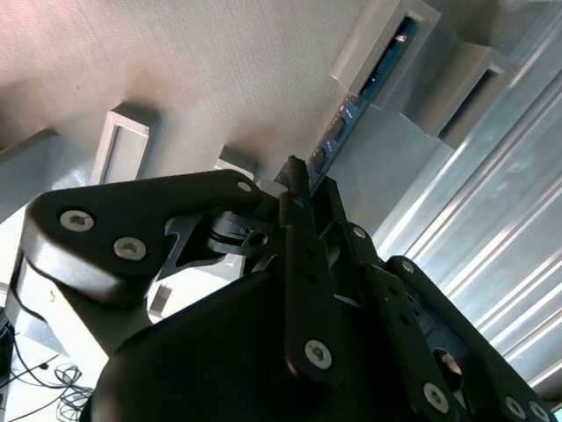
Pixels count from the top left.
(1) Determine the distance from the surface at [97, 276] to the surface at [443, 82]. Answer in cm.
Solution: 13.6 cm
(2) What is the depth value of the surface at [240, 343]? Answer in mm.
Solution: 69 mm
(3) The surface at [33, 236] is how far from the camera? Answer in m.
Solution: 0.068 m
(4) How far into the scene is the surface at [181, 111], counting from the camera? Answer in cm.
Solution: 15.0 cm
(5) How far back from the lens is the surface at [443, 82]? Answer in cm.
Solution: 13.6 cm
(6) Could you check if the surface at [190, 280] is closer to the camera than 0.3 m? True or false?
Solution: true
